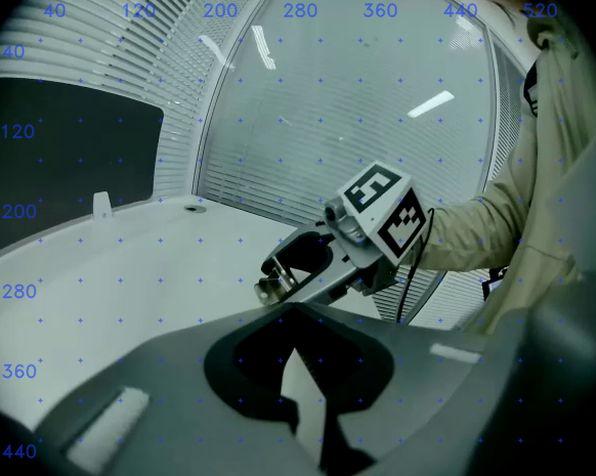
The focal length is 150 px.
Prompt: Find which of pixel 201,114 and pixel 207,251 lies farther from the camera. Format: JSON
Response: {"estimate": "pixel 201,114"}

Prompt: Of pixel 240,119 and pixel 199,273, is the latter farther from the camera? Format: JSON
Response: {"estimate": false}

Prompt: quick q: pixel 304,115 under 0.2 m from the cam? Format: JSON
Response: {"estimate": false}

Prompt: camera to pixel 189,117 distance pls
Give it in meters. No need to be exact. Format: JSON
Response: {"estimate_m": 0.37}

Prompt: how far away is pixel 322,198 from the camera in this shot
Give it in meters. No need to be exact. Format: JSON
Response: {"estimate_m": 0.52}

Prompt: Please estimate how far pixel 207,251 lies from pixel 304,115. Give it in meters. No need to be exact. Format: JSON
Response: {"estimate_m": 0.49}

